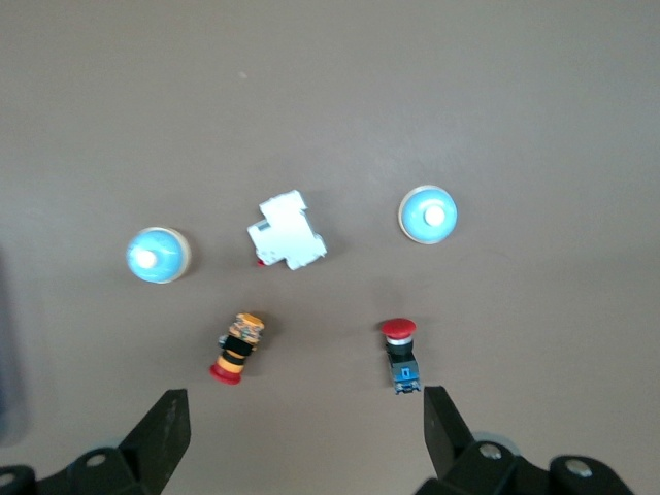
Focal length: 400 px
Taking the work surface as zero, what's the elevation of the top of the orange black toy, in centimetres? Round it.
about 3 cm
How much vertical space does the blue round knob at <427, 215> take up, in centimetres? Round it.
about 4 cm
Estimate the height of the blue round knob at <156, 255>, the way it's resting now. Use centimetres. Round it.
about 4 cm
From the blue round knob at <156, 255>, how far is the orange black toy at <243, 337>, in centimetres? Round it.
about 13 cm
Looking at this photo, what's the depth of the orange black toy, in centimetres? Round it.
about 45 cm
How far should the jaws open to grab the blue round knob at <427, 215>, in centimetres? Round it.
about 6 cm
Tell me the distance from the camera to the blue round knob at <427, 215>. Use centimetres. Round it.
about 42 cm
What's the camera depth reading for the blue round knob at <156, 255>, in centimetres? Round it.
about 43 cm
